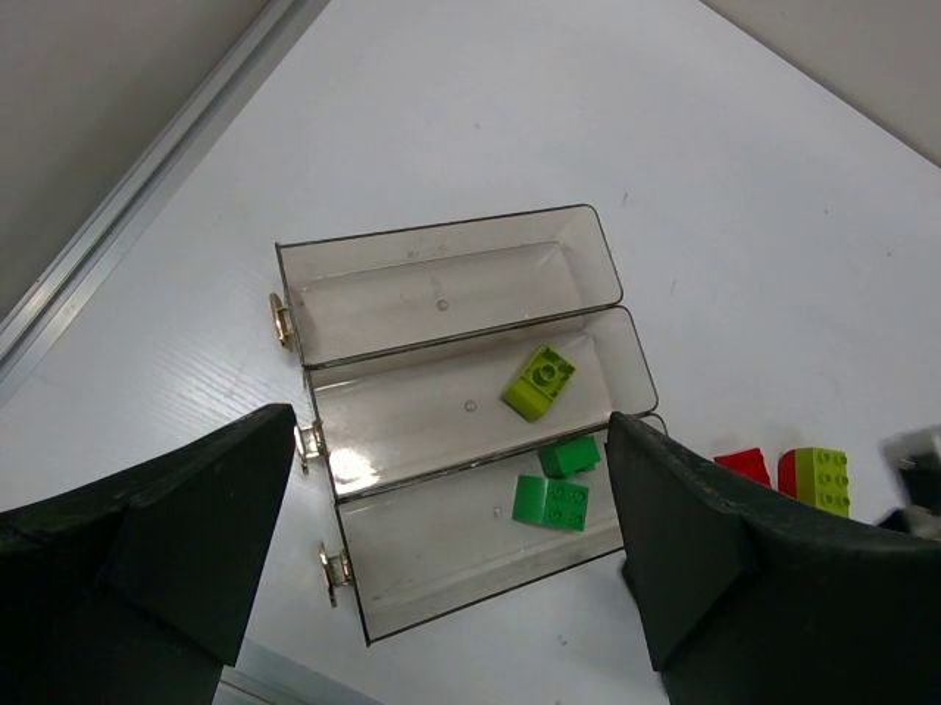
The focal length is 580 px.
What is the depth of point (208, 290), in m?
0.395
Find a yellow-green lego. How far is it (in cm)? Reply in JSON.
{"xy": [818, 466], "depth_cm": 44.9}
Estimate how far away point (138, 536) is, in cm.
8.1
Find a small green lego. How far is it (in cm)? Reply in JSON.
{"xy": [547, 373], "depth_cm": 43.1}
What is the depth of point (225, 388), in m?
0.383
